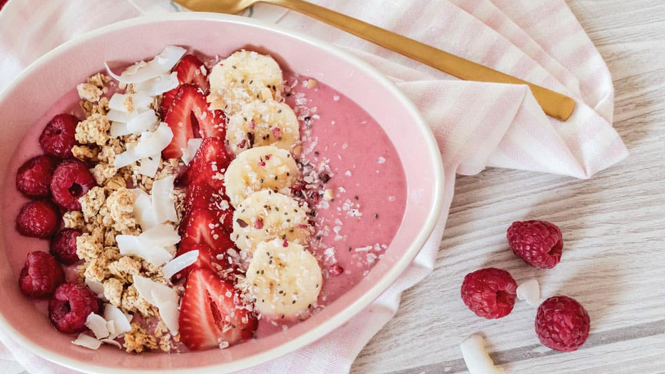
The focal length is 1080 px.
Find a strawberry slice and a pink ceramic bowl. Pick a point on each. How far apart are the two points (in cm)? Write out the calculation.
Strawberry slice: pixel (213, 313), depth ≈ 40.2 cm
Pink ceramic bowl: pixel (135, 47), depth ≈ 43.3 cm
Gap in the image plane ≈ 10.5 cm
Depth gap = 43.3 − 40.2 = 3.1 cm
Total distance = √(gap in the image plane² + depth gap²) = √(10.5² + 3.1²) = 10.9 cm
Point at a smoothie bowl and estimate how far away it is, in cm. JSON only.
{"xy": [194, 194], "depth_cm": 42.0}
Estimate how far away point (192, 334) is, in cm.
40.3
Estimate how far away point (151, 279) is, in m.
0.41
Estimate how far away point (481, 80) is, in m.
0.43
